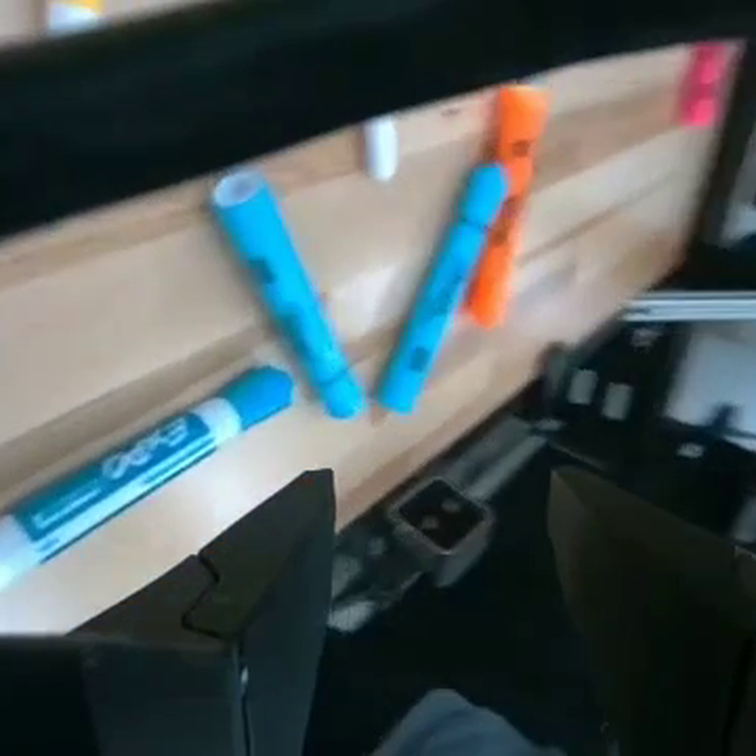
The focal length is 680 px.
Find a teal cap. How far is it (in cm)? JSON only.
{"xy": [261, 395], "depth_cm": 24.7}
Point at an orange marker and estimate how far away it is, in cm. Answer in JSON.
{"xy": [496, 261], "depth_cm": 34.4}
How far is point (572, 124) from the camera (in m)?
0.376
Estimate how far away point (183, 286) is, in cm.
21.9
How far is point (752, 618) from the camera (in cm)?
6.1
